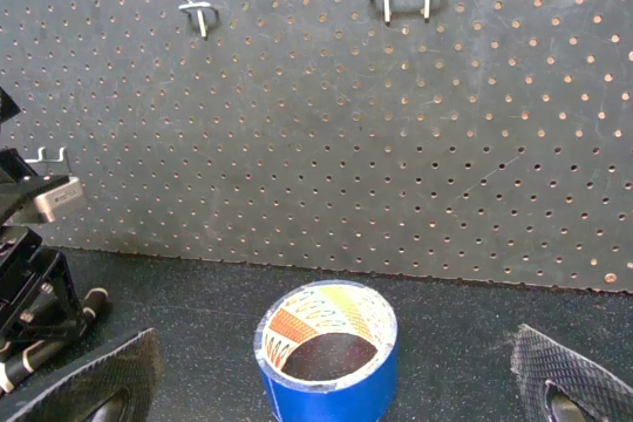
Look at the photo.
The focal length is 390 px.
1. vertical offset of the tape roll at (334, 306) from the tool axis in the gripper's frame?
Go 0.118 m down.
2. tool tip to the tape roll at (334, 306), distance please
It's 0.184 m.
